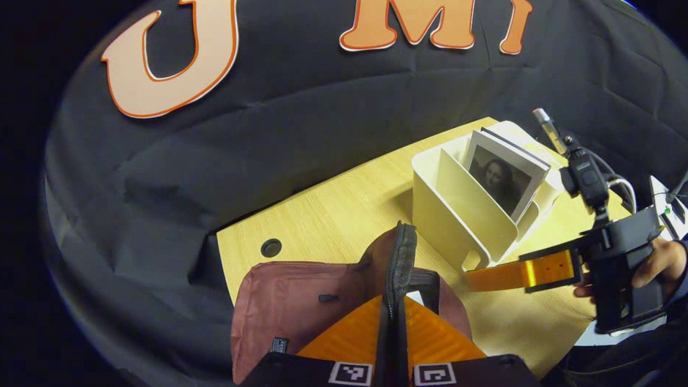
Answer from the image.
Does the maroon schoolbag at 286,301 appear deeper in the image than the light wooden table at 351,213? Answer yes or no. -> no
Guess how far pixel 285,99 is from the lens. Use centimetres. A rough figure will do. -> about 40 centimetres
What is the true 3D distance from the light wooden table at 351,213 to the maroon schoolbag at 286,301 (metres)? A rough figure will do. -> about 0.30 metres
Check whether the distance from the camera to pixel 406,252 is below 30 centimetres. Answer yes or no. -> yes
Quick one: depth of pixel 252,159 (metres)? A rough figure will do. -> about 0.47 metres
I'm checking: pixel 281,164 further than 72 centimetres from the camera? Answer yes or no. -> no
